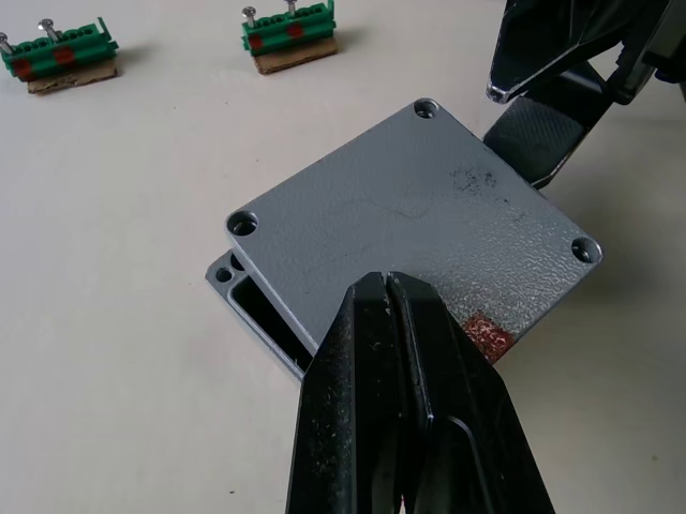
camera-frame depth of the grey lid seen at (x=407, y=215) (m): 0.116
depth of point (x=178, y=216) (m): 0.173
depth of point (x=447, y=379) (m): 0.062
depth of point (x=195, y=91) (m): 0.203
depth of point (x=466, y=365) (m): 0.067
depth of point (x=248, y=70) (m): 0.210
